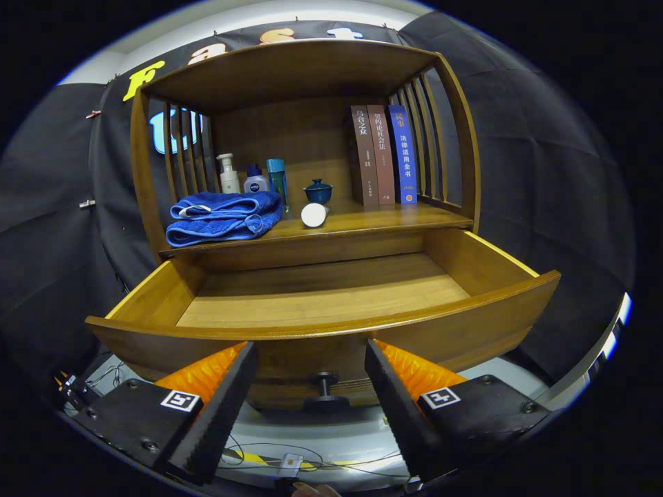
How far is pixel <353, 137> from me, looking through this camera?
~46.7 centimeters
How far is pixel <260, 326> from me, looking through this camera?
~29.9 centimeters
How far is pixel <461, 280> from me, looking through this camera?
~34.0 centimeters
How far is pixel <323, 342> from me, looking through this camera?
~13.2 centimeters
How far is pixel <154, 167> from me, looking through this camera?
~78.8 centimeters
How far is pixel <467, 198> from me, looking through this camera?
~31.8 centimeters
